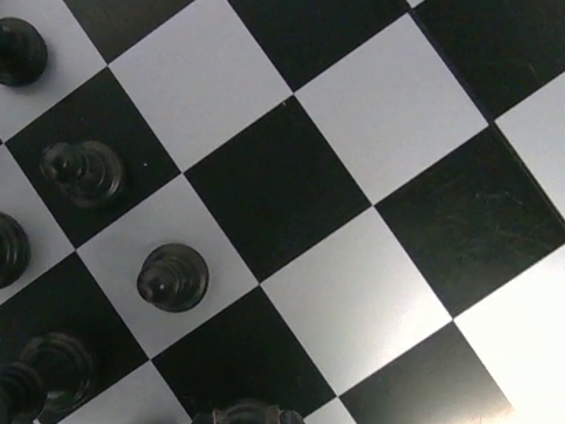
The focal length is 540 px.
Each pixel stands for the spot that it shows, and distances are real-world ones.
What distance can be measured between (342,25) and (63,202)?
3.04 inches

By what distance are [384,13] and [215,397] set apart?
0.10m

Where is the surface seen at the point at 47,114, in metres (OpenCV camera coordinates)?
(-0.057, -0.023, 0.127)

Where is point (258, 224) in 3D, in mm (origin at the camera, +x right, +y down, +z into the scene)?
(-6, 3, 125)

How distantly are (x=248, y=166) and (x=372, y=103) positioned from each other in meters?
0.03

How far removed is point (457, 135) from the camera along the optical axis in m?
0.12

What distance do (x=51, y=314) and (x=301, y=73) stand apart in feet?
0.27

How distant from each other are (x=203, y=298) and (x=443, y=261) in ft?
0.18

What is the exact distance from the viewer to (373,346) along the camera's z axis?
0.12 meters

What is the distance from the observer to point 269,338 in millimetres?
123

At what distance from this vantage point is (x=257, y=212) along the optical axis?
0.12 meters

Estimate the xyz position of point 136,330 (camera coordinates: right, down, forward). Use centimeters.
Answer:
(-3.5, 2.8, 12.4)

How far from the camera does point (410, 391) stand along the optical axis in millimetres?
122

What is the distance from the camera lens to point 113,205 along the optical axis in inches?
4.92

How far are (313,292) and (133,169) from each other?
51 mm

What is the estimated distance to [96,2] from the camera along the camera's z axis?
0.13 meters

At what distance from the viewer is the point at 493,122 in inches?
4.94

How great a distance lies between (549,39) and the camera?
0.415 feet
